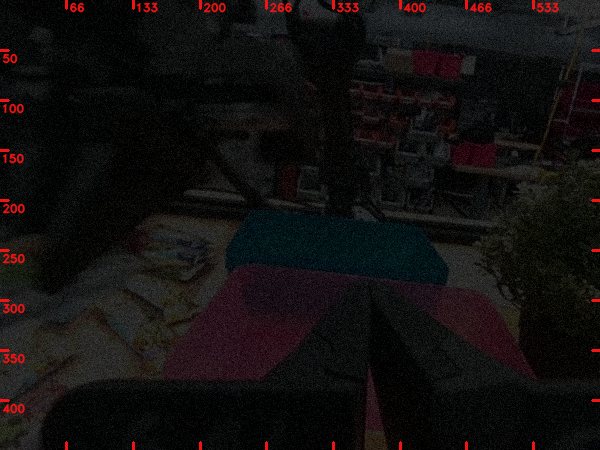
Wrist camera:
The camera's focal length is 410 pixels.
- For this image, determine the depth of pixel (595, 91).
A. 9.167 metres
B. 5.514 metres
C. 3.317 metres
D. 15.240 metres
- C
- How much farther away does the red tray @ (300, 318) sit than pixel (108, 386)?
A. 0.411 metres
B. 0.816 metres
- A
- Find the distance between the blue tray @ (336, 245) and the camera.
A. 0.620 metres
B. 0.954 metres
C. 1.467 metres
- A
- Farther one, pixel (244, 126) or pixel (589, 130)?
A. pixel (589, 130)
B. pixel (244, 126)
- A
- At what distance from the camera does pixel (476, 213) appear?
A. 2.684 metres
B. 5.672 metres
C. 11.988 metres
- A
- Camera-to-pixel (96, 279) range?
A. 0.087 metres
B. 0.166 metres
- B
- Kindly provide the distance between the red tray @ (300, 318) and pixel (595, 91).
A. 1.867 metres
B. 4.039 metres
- B
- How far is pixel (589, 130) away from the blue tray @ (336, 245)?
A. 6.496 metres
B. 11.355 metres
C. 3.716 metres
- C
